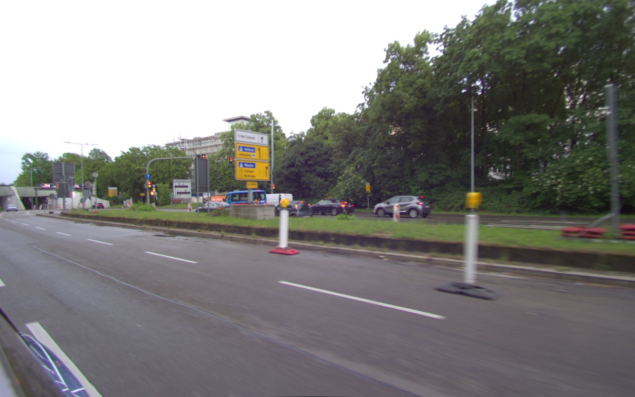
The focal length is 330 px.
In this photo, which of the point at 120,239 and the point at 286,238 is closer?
the point at 286,238

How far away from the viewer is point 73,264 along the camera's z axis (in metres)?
8.68

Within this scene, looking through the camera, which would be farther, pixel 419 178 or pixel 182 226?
pixel 419 178

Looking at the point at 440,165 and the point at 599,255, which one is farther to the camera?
the point at 440,165

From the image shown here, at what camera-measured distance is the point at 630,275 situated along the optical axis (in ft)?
19.6

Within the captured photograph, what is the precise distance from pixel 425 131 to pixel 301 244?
21716 millimetres

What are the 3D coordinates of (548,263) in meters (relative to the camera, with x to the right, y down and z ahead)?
(4.96, 1.35, 6.94)

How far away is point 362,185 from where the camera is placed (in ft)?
109

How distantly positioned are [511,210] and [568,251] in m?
20.7

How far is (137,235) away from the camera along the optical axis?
1694 centimetres

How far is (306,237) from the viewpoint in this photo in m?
11.3

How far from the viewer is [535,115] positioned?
2412cm

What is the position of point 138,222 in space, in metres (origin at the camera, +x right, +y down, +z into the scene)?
(-11.18, 1.54, 21.21)

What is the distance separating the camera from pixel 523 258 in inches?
285

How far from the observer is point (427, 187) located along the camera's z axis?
103ft

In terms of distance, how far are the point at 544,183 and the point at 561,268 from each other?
770 inches

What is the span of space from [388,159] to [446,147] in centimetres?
852

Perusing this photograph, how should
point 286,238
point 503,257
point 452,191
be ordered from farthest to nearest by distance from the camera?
point 452,191
point 286,238
point 503,257

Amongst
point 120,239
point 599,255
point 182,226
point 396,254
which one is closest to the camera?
point 599,255

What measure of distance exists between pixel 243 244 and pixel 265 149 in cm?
663

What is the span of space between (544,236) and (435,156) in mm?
22720

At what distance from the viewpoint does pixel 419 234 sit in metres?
9.46

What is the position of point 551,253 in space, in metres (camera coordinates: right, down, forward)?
(5.00, 1.14, 6.90)
